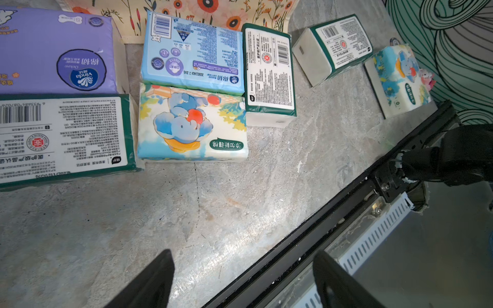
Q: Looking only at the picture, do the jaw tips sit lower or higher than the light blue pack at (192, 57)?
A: In the picture, the jaw tips appear lower than the light blue pack at (192, 57).
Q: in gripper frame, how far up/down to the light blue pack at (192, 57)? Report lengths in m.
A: It's 0.10 m up in the gripper's frame.
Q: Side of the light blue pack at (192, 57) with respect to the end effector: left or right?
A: The answer is left.
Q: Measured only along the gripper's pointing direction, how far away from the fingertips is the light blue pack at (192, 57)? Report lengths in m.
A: Close to 0.21 m.
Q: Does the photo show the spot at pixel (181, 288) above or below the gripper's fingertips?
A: The spot at pixel (181, 288) appears below the gripper's fingertips in the photo.
